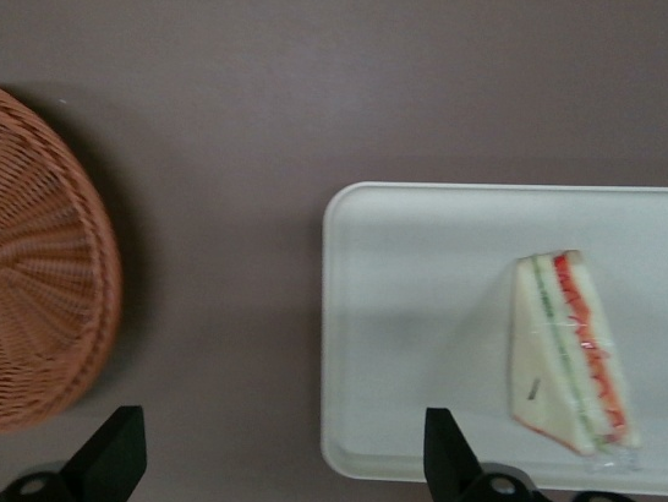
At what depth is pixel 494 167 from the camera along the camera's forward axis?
14.28 inches

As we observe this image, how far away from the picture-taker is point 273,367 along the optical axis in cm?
41.1

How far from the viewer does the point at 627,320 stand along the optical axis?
38.2 cm

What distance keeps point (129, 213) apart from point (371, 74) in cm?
22.3

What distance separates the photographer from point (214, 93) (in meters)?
0.364

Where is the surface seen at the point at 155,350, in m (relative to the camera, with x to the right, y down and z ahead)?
(-0.157, 0.088, 0.414)

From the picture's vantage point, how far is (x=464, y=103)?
0.354 meters

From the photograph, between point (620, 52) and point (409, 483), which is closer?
point (620, 52)

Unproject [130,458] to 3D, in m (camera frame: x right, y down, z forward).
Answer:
(-0.059, 0.060, 0.134)

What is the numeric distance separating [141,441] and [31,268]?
32.0 cm

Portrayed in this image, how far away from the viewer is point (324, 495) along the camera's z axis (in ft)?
1.431

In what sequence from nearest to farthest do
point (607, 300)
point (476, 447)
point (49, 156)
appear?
point (49, 156), point (607, 300), point (476, 447)

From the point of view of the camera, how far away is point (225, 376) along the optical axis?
1.363 ft

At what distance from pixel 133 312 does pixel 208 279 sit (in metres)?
0.075

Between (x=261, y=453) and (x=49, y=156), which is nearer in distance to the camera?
(x=49, y=156)

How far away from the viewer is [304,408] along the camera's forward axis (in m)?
0.418

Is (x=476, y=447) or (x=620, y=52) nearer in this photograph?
(x=620, y=52)

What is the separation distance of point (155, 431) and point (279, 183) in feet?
0.850

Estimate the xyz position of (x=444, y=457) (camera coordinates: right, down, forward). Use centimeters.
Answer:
(2.8, 5.2, 12.0)

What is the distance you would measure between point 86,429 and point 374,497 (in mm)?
278

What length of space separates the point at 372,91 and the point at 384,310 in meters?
0.172

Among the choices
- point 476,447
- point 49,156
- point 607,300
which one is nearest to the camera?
point 49,156

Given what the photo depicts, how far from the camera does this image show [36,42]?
14.28 inches
